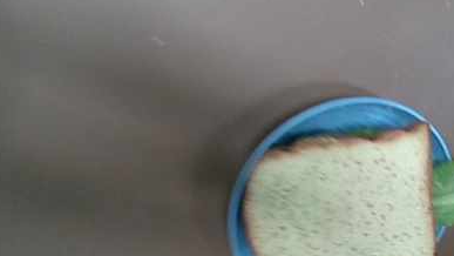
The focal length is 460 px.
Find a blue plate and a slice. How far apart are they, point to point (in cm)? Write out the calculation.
Blue plate: pixel (344, 114), depth ≈ 36.2 cm
Slice: pixel (338, 207), depth ≈ 36.9 cm
Offset across the image ≈ 7.5 cm
Depth offset = 36.9 - 36.2 = 0.7 cm
Straight-line distance = √(offset across the image² + depth offset²) = √(7.5² + 0.7²) = 7.5 cm
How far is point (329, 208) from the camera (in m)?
0.369
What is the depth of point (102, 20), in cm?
29.9
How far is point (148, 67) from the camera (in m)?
0.319
